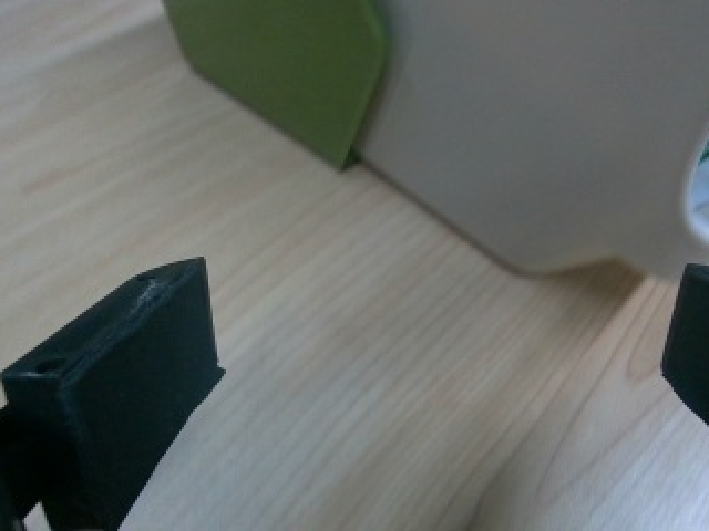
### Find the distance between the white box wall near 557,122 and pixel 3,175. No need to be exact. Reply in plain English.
Around 229 millimetres.

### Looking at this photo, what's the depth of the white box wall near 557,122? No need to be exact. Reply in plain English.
Looks like 113 millimetres.

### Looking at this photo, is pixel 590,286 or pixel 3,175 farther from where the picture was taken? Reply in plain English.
Farther: pixel 3,175

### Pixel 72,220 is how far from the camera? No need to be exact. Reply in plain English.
I'd estimate 203 millimetres.

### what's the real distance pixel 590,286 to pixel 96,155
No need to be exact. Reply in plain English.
I get 215 millimetres.

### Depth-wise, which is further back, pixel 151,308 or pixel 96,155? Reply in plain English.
Pixel 96,155, it's more distant.

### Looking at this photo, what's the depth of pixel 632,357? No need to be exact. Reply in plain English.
Around 147 millimetres.

